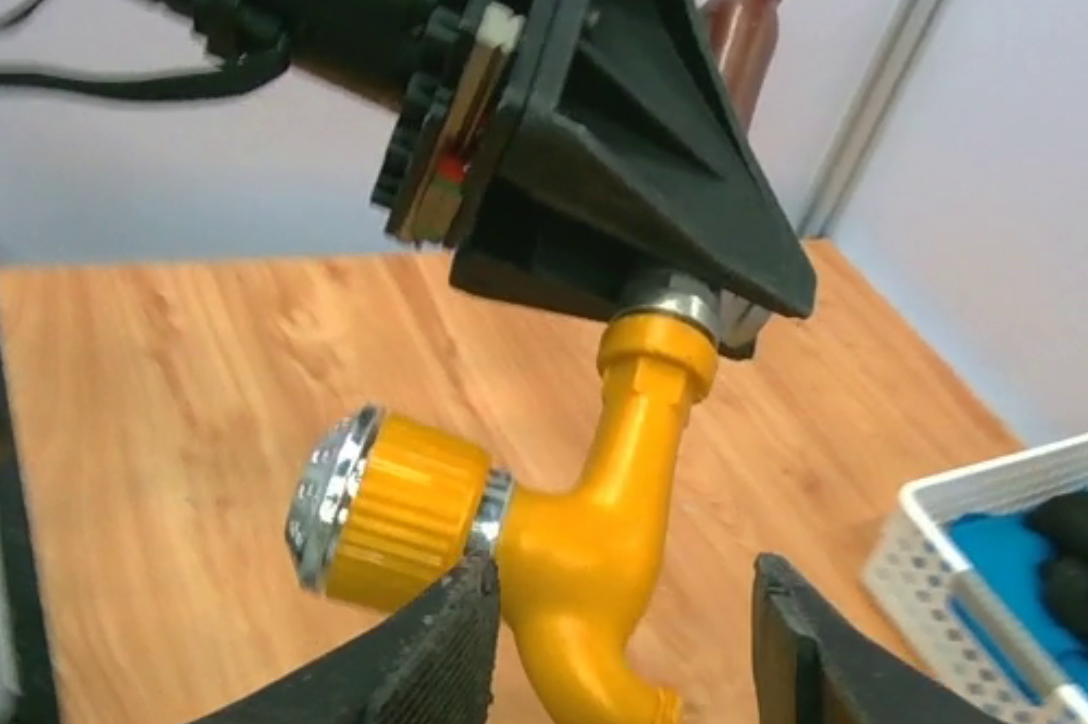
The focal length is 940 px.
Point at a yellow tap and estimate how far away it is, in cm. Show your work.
Location: (408, 503)
Edges: (297, 502), (665, 540)
Size in the image = sqrt((665 - 297)^2 + (540 - 502)^2) = 370 px
Real size: about 7.1 cm
Distance from the camera = focal length * real size / size in the image = 940 * 7.1 / 370 = 18.0 cm
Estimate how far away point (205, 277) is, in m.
0.620
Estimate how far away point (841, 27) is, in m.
0.808
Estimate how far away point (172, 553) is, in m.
0.470
